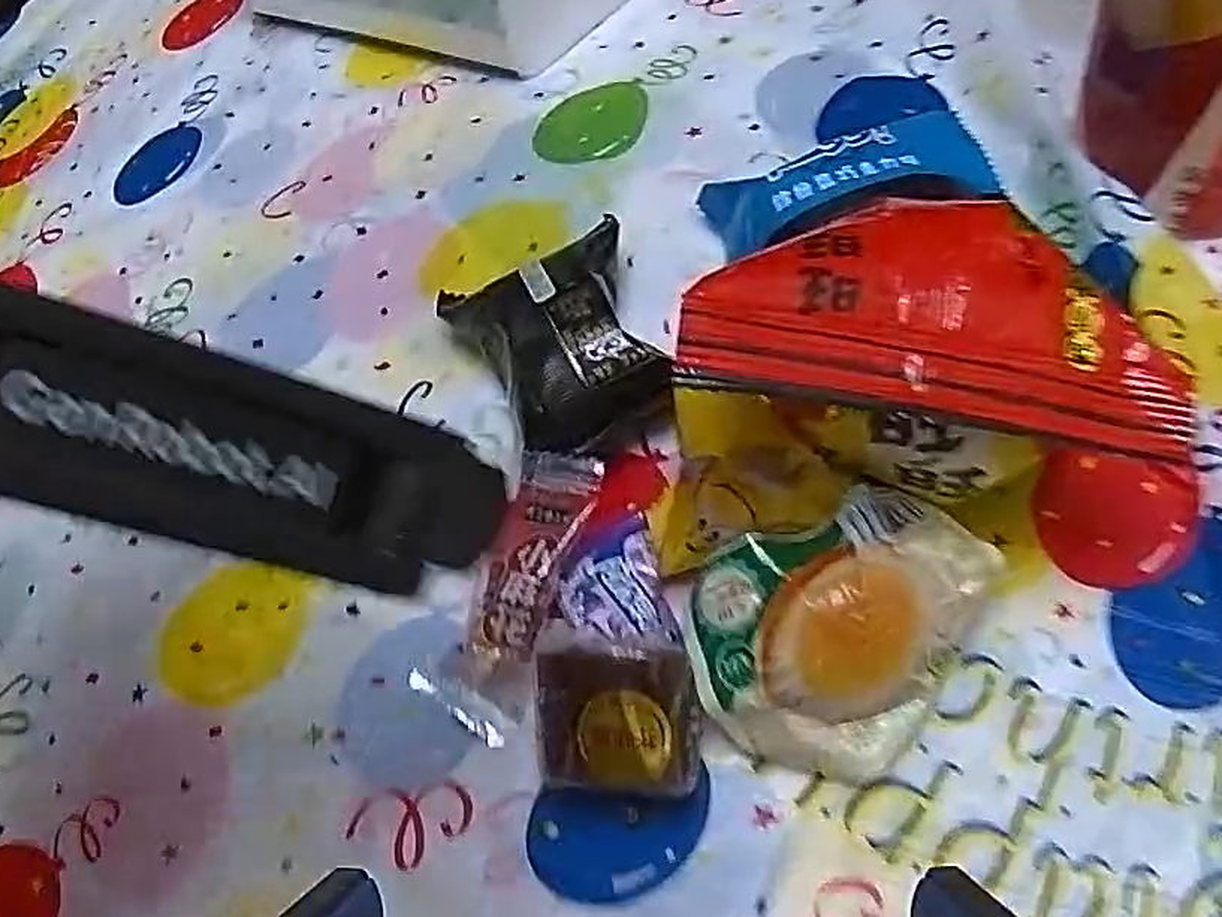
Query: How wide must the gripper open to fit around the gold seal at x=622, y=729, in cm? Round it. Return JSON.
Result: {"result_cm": 2}
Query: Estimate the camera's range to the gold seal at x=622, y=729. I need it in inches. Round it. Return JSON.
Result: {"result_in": 9}
